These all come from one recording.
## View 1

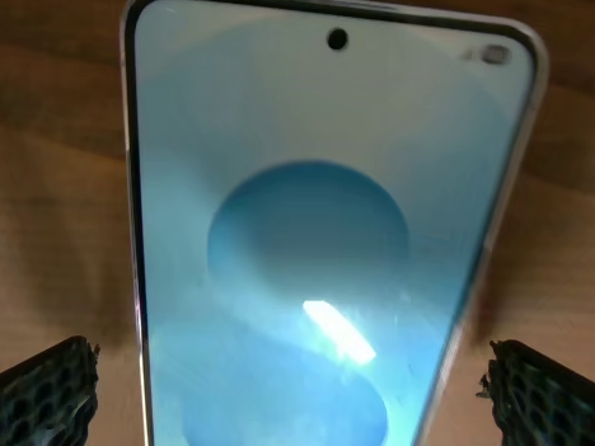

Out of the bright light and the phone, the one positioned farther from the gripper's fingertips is the phone.
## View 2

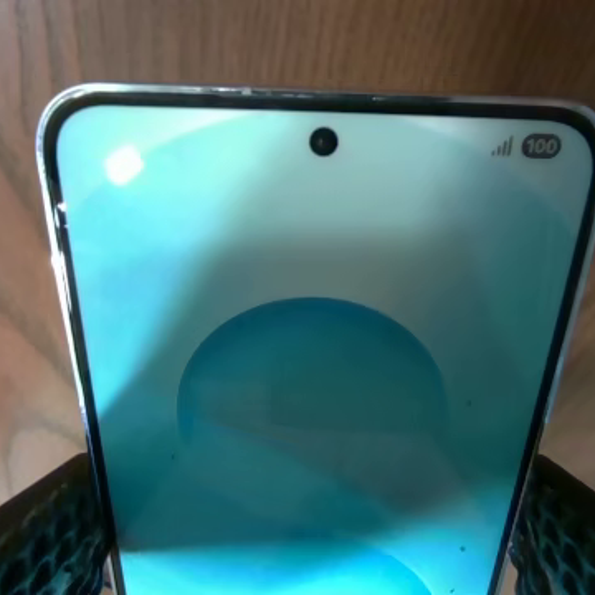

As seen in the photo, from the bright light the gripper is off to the right.
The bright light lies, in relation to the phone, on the left side of it in the image.
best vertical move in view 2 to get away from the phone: down
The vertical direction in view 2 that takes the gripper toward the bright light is up.
